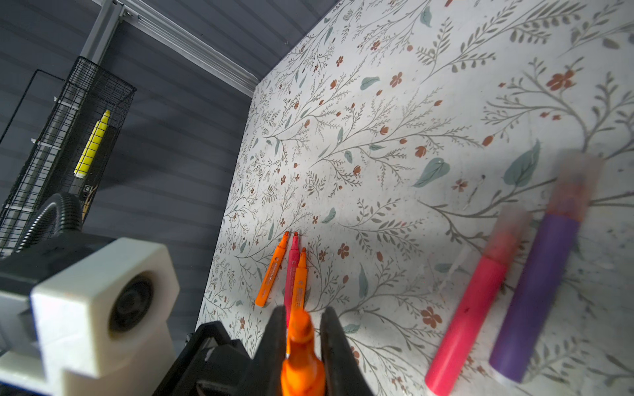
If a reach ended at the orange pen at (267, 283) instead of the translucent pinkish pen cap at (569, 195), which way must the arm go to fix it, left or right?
right
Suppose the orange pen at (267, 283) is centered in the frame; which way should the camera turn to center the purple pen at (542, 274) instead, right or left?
right
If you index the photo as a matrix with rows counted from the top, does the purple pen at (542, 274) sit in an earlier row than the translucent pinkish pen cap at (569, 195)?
no
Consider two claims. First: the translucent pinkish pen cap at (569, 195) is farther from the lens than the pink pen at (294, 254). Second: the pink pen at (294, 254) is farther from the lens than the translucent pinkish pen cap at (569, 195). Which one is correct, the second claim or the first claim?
the second claim
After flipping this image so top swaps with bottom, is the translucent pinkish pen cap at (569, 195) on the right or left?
right
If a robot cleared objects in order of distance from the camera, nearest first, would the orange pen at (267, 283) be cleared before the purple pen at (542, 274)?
no
